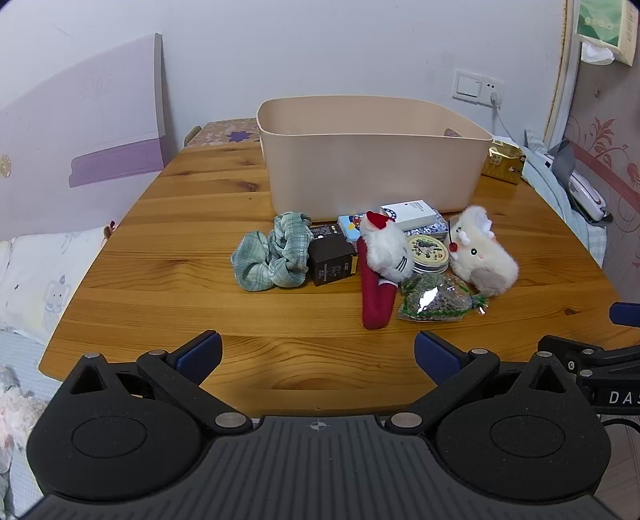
**Question:** Depth reading at pixel (277, 314)? Tell me briefly.
**Answer:** The depth of pixel (277, 314) is 10.3in.

**Question:** Depth reading at pixel (71, 197)? Tell me briefly.
**Answer:** The depth of pixel (71, 197) is 27.1in.

**Question:** Depth reading at pixel (447, 58)? Tell me briefly.
**Answer:** The depth of pixel (447, 58) is 23.9in.

**Question:** Depth reading at pixel (197, 318)? Tell me briefly.
**Answer:** The depth of pixel (197, 318) is 10.1in.

**Question:** Depth reading at pixel (395, 220)? Tell me briefly.
**Answer:** The depth of pixel (395, 220) is 12.0in.

**Question:** Depth reading at pixel (195, 97)? Tell me briefly.
**Answer:** The depth of pixel (195, 97) is 26.2in.

